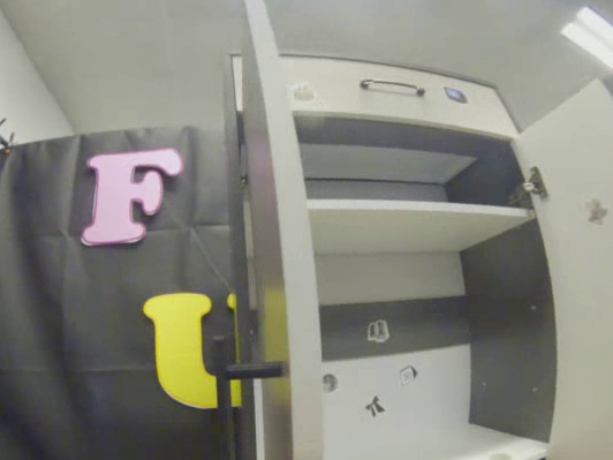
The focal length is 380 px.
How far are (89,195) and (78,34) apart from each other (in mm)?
1509

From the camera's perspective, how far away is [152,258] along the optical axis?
0.873 meters

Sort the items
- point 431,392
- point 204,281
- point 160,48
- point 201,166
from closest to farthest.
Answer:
1. point 431,392
2. point 204,281
3. point 201,166
4. point 160,48

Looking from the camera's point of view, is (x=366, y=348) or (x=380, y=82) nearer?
(x=380, y=82)

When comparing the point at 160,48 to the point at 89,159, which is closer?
the point at 89,159

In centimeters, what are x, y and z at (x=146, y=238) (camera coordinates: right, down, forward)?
(-41.3, 1.6, 89.6)

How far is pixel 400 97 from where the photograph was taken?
1.920ft

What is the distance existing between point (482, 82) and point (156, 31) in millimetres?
1824

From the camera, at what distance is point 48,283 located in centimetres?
78.1

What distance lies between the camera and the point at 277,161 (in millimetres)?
192

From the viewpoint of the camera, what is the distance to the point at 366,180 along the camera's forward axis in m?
0.820

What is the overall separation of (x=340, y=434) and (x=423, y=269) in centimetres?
42.1

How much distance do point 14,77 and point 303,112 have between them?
191.9 centimetres

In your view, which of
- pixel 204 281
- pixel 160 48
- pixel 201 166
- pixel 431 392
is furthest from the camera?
pixel 160 48

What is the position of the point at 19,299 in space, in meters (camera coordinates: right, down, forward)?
(-0.737, 0.179, 0.723)

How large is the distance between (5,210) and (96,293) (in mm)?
437

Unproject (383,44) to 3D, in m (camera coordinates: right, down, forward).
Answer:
(0.514, -1.257, 1.913)

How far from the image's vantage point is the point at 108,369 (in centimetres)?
72.7

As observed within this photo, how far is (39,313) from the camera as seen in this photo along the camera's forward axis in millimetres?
738

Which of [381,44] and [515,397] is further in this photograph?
[381,44]

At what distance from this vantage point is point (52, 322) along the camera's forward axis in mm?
740

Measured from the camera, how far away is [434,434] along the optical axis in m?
0.660

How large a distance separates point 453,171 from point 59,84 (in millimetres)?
2421
